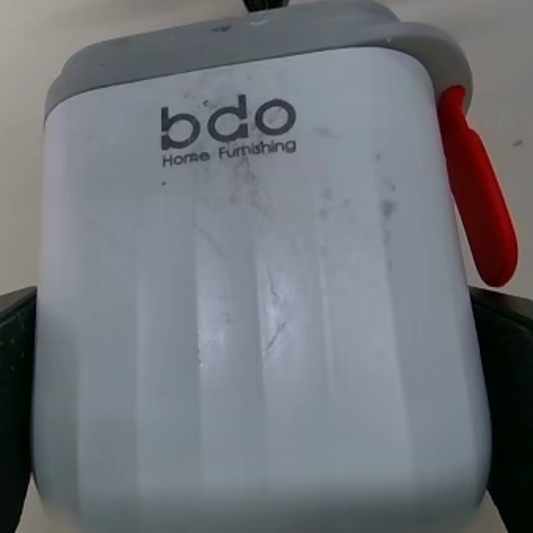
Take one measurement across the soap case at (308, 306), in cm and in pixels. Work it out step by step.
True size: about 5.8 cm
Edges: (36, 322), (468, 298)
Apparent size = sqrt((468 - 36)^2 + (322 - 298)^2) = 433 px
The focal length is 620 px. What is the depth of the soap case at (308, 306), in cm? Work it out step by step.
Distance from the camera = focal length * true size / apparent size = 620 * 5.8 / 433 = 8.3 cm
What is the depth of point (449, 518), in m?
0.070
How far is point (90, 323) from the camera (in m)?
0.081
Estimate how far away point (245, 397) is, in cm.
7.3
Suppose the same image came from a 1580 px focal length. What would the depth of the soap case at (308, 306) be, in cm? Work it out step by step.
Distance from the camera = focal length * true size / apparent size = 1580 * 5.8 / 433 = 21.2 cm
